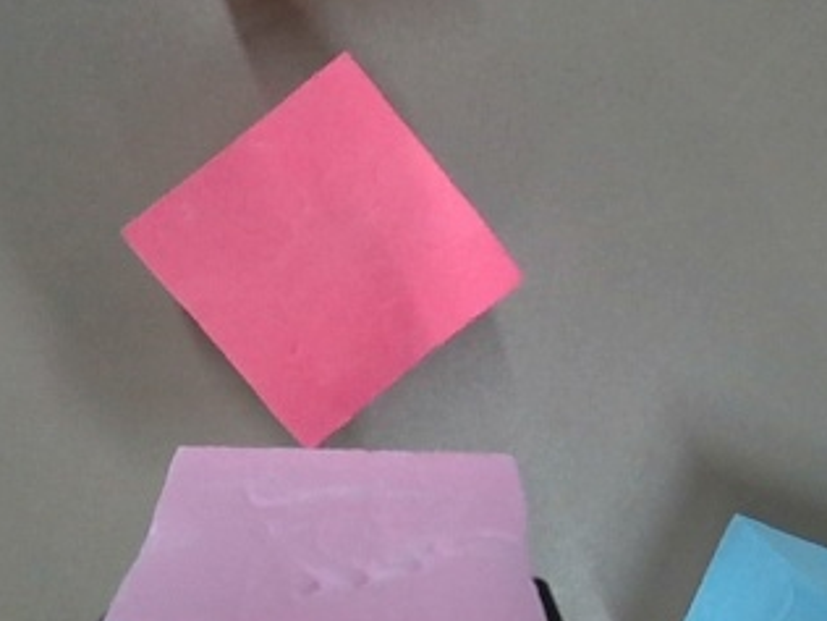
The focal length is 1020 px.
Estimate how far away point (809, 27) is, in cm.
27.3
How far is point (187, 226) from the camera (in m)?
0.21
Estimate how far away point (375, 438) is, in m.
0.28
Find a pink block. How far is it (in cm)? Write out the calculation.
Location: (320, 244)
Endpoints: (234, 142), (412, 366)
Apparent size = √((412 - 234)² + (366 - 142)²) = 286 px
True size ≈ 5.9 cm
Depth = focal length · true size / apparent size = 1020 · 5.9 / 286 = 21.0 cm
